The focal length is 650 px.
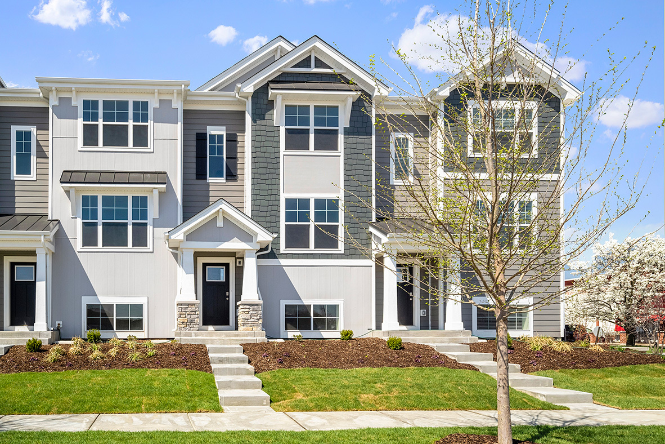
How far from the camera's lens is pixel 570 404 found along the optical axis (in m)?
11.9

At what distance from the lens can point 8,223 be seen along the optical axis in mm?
16734

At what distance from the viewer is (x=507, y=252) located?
26.9 ft

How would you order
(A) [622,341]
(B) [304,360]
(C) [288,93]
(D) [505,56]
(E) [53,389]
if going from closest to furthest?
(D) [505,56] → (E) [53,389] → (B) [304,360] → (C) [288,93] → (A) [622,341]

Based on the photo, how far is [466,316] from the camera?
1894 cm

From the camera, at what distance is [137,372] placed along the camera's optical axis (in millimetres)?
12305

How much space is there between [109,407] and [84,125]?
10.0m

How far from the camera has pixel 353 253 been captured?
60.3 feet

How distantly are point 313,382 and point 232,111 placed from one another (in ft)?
31.4

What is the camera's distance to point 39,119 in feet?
59.4

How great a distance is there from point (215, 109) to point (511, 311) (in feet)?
41.8

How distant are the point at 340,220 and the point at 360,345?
3940 millimetres

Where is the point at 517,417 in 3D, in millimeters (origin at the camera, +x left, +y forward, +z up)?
(-2968, 10359, -3131)

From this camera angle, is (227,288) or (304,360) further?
(227,288)

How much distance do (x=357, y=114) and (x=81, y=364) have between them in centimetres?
1000

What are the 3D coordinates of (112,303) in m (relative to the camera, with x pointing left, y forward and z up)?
(5.95, 17.52, -2.20)

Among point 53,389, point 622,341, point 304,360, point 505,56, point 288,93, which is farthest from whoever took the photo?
point 622,341

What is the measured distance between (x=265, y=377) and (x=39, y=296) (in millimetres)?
7298

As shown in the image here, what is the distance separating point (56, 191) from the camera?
17516mm

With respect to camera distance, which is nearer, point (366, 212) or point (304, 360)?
point (304, 360)

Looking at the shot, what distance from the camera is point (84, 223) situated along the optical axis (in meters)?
17.6

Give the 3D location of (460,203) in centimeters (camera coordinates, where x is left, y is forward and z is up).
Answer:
(-161, 816, 24)
